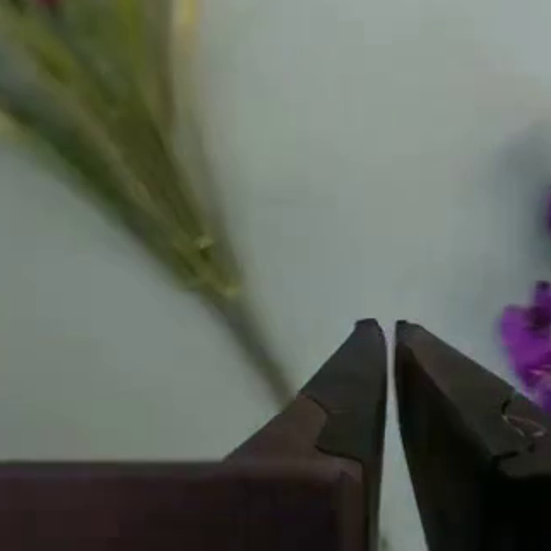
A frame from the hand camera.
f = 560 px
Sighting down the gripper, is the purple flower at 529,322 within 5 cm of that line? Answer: no
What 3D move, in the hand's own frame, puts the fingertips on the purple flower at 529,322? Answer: right 7.2 cm / down 5.8 cm / forward 12.1 cm
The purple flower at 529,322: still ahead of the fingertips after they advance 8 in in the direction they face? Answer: no
